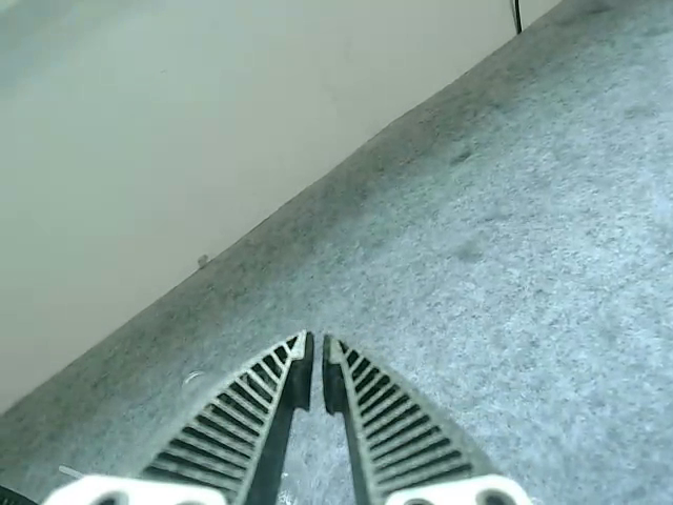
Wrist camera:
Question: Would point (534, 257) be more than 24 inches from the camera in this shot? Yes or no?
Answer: no

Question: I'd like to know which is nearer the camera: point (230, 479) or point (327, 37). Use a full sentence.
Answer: In the depth comparison of point (230, 479) and point (327, 37), the closer one is point (230, 479).

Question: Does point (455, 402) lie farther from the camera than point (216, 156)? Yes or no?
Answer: no

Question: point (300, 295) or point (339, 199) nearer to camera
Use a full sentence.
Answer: Checking point (300, 295) against point (339, 199), the one with less depth is point (300, 295).

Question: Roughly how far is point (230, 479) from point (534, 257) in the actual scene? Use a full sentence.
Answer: Between point (230, 479) and point (534, 257), the distance is 8.5 inches.

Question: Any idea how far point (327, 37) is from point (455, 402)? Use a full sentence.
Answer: The 3D distance between point (327, 37) and point (455, 402) comes to 13.0 inches.

